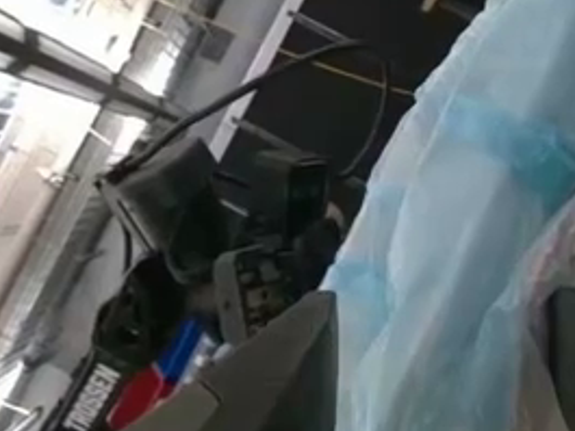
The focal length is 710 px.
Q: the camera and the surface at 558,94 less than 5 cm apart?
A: No
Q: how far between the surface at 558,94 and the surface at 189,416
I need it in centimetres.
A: 8.7 cm
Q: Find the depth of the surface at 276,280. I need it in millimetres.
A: 409 mm
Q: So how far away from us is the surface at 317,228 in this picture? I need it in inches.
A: 18.2 in
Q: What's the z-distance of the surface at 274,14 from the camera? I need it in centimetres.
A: 487.2 cm
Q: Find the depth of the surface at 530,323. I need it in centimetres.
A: 11.0 cm
